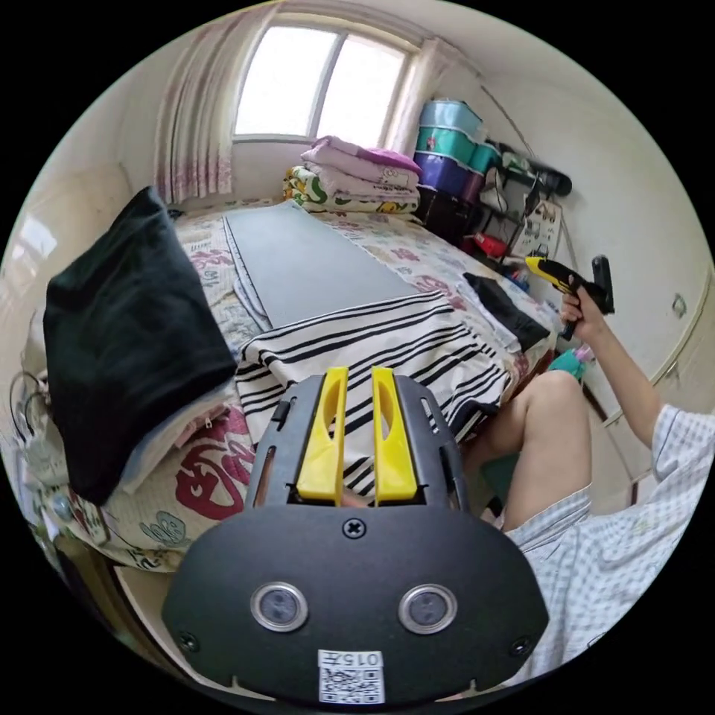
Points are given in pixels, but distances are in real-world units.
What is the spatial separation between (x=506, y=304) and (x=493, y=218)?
2.134 metres

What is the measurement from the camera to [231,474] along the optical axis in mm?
261

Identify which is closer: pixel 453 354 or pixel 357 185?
pixel 453 354

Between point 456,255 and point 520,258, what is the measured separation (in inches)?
47.07

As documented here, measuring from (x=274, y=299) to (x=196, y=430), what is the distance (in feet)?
1.232

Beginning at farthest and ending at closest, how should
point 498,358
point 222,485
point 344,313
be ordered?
point 498,358 > point 344,313 > point 222,485

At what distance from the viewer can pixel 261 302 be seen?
0.510 metres

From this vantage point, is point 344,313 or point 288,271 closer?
point 344,313

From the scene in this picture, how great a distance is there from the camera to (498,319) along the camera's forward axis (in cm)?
71.7

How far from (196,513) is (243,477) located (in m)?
0.099

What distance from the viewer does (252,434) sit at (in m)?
0.304

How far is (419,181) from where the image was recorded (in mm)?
1596

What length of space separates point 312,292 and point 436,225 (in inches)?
76.61

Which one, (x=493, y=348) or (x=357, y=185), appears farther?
(x=357, y=185)

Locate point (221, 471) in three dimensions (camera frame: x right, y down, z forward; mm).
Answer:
(-211, 164, 256)

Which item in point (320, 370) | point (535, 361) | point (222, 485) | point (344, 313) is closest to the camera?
point (222, 485)

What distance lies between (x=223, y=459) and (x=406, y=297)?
61.4 cm

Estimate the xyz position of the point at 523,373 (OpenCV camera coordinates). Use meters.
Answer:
(0.622, 0.033, 0.641)

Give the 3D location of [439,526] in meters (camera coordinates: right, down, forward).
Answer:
(0.022, 0.045, 0.045)

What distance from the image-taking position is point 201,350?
0.575ft

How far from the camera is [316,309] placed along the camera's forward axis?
52.8 centimetres

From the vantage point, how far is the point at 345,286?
0.627 m

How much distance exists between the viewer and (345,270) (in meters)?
0.695
